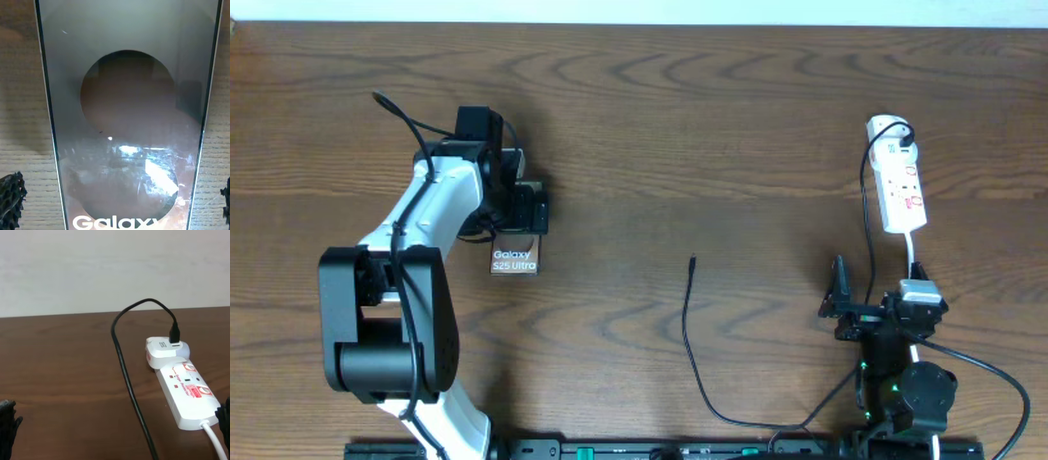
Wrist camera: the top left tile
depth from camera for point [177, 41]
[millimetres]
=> 89 millimetres.
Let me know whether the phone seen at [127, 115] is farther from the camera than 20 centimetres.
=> No.
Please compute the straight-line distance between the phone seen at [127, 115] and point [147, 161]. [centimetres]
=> 2.9 centimetres.
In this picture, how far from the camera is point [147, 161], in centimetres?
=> 11.1 centimetres.
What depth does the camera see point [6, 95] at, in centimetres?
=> 10.9 centimetres.
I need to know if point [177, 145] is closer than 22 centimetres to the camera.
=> Yes.
